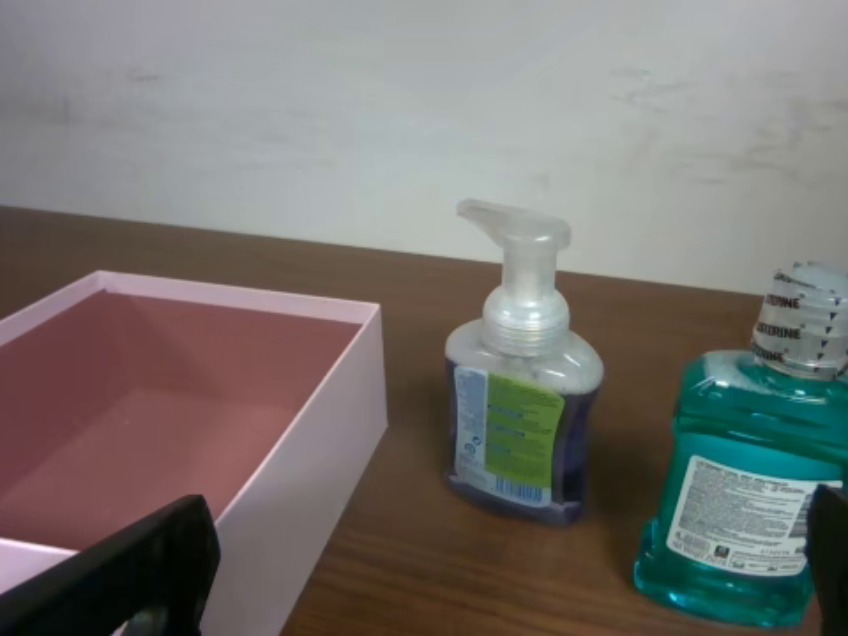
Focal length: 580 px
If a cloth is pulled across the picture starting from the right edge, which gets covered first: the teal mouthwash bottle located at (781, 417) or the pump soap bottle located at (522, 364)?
The teal mouthwash bottle.
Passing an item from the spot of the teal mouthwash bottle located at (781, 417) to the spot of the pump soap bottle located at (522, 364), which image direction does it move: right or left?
Left.
